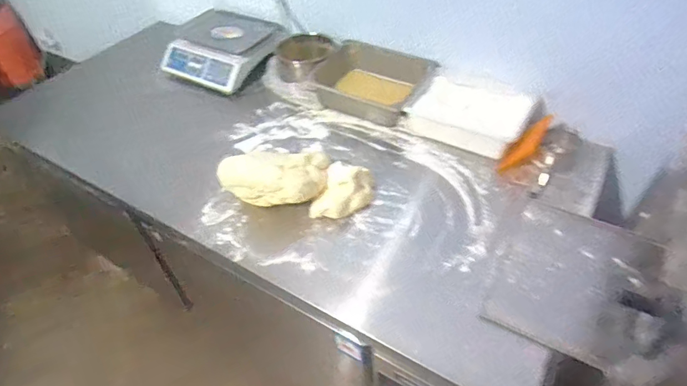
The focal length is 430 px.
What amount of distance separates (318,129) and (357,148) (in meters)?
0.165

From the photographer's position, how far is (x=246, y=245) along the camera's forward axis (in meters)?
1.010

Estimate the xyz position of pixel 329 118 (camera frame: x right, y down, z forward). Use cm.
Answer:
(-4.2, -22.7, 132.3)

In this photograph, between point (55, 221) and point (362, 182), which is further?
point (55, 221)

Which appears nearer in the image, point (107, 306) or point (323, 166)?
point (323, 166)

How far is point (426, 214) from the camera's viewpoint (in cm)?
103.3

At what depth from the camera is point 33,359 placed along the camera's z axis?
1647mm

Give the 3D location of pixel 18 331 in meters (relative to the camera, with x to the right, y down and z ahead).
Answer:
(-1.296, 0.552, 1.717)

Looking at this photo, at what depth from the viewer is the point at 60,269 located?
6.289 ft

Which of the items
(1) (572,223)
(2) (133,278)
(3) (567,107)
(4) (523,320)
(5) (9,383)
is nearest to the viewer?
(4) (523,320)

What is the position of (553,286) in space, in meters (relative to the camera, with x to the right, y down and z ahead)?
(0.425, 0.189, 0.872)

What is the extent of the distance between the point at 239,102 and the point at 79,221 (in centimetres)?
105.3

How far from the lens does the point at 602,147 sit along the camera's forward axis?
46.15 inches

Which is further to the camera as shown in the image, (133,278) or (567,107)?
(133,278)

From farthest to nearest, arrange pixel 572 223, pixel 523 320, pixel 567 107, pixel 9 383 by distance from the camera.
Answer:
pixel 9 383 → pixel 567 107 → pixel 572 223 → pixel 523 320

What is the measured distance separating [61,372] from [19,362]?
0.161m

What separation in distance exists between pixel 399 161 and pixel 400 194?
0.400 ft

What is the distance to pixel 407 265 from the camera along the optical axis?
0.940 m

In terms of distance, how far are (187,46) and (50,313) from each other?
49.11 inches

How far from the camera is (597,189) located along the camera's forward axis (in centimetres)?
110.3

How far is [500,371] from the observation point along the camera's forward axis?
0.768 metres

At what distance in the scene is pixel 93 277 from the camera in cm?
188.3

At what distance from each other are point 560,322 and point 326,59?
1077mm
